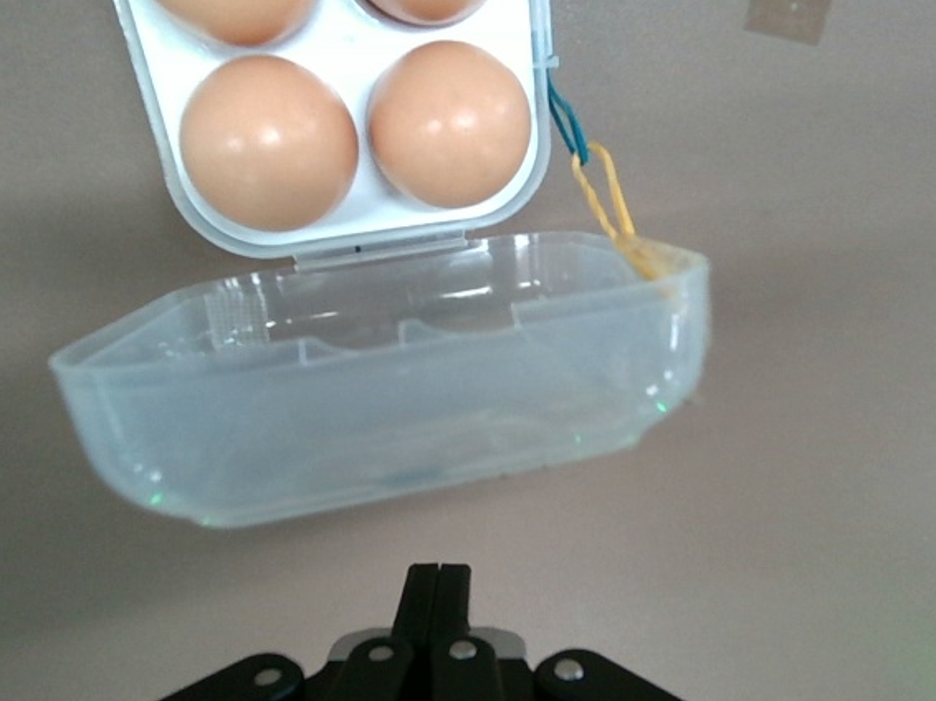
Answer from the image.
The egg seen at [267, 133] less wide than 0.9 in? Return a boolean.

false

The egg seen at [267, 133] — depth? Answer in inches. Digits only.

5.8

